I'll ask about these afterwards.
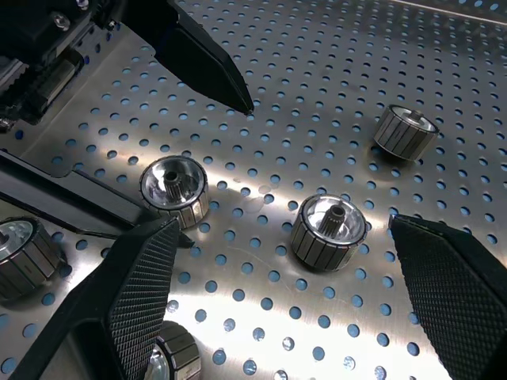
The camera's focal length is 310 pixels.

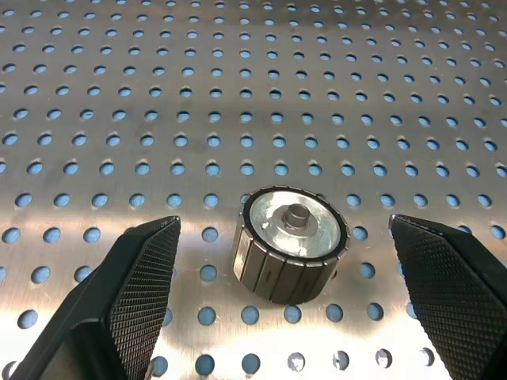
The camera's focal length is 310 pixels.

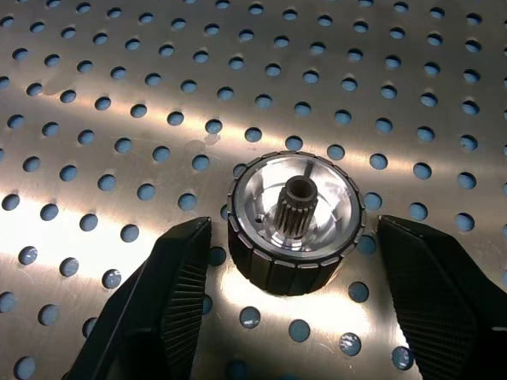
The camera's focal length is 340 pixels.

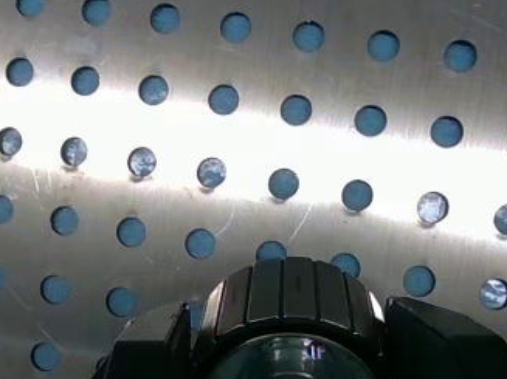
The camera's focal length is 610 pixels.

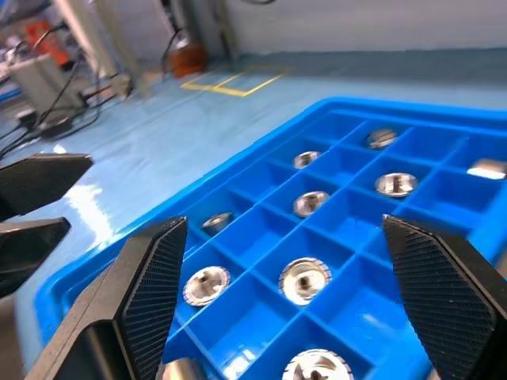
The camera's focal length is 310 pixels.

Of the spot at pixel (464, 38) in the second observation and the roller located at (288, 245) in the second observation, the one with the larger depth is the spot at pixel (464, 38) in the second observation.
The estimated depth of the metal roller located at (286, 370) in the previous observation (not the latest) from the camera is 9.0 centimeters.
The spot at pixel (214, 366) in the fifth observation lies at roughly 16.9 centimeters from the camera.
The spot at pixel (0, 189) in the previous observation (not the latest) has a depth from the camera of 15.8 centimeters.
